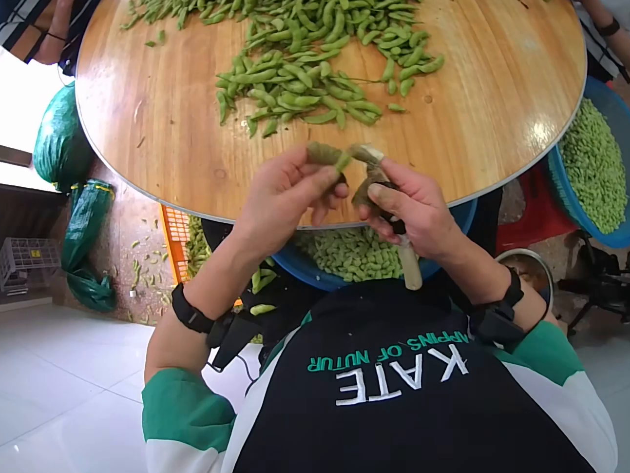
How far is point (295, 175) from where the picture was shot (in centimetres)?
28.2

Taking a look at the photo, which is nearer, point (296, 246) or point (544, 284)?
point (296, 246)

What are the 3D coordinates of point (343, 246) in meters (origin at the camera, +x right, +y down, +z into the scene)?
(0.050, 0.017, 0.525)

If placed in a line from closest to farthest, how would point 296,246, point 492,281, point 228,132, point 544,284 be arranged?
point 492,281 → point 228,132 → point 296,246 → point 544,284

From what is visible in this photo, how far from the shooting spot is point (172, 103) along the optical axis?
1.316ft

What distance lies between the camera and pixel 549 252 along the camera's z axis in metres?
1.027

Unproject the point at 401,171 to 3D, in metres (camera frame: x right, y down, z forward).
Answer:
(0.084, -0.063, 0.279)

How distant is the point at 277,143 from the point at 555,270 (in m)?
1.324

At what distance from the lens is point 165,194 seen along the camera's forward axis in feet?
1.298

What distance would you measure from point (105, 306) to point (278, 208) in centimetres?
136.1

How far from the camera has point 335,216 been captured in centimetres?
36.5

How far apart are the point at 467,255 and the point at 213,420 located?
30.0 cm

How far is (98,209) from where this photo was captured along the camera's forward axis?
4.037 feet

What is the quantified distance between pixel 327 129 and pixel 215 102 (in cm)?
17.2

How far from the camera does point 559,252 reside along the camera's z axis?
1028 mm

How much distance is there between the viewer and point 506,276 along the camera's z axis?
11.64 inches

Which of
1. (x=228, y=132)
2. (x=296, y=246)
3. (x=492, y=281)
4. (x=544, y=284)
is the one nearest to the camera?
(x=492, y=281)

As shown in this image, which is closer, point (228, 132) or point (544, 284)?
point (228, 132)

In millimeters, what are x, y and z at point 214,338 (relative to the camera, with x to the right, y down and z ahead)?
(-109, 110, 298)

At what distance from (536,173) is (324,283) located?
24.32 inches

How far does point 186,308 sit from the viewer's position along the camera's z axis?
0.289m

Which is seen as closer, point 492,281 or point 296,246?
point 492,281

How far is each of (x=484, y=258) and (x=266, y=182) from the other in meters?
0.240
